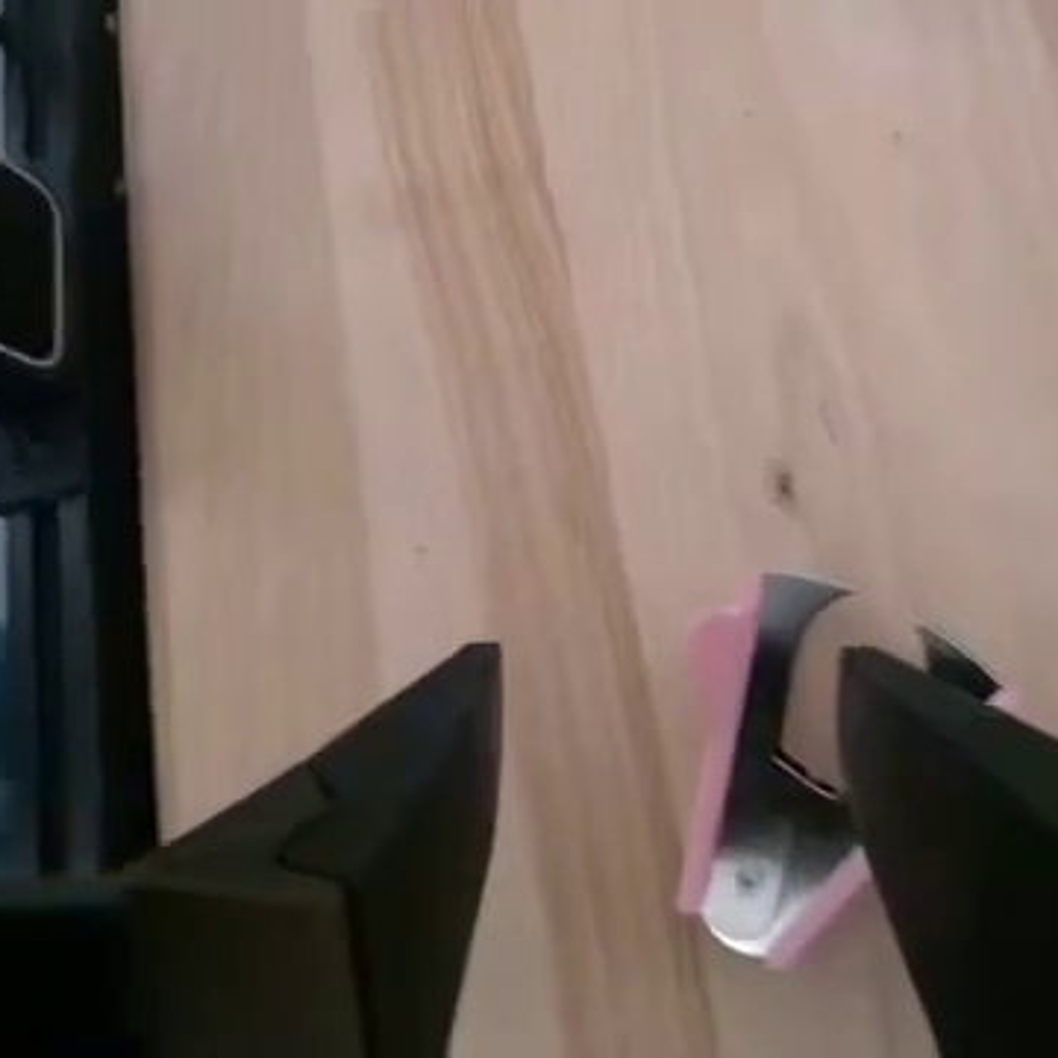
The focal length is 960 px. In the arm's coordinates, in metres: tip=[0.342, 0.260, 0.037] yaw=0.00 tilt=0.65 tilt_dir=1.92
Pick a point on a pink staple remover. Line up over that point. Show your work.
Pink staple remover: at (780, 771)
Going straight down, the gripper lands at: (722, 706)
Offset right in the picture ≈ 0.008 m
Offset up in the picture ≈ -0.010 m
Picture right, in the arm's axes = (cos(yaw), sin(yaw)) = (cos(0.00), sin(0.00)) = (1.000, 0.000)
Picture up, in the arm's axes = (-sin(yaw), cos(yaw)) = (0.000, 1.000)
Move = offset right · picture right + offset up · picture up = 0.008 · (1.000, 0.000) + (-0.010) · (0.000, 1.000) = (0.008, -0.010) m
New position = tip + move = (0.342, 0.260) + (0.008, -0.010) = (0.350, 0.250) m
Length of the move = √(0.008² + (-0.010)²) = 0.013 m
Already lined up (within 0.02 m)? 0.013 < 0.02, so yes
